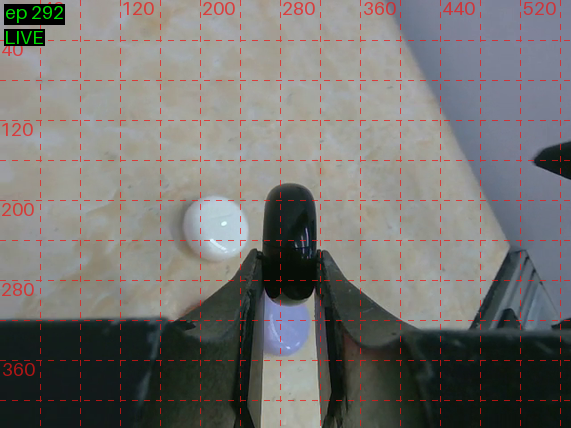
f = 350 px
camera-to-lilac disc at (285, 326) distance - 257 millimetres
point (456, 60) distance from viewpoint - 675 millimetres
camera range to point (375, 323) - 76 millimetres
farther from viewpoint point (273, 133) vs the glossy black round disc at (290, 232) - Point (273, 133)
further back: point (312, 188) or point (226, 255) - Point (312, 188)
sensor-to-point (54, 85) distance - 227 millimetres
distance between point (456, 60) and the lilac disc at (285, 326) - 656 millimetres
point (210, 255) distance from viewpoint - 245 millimetres
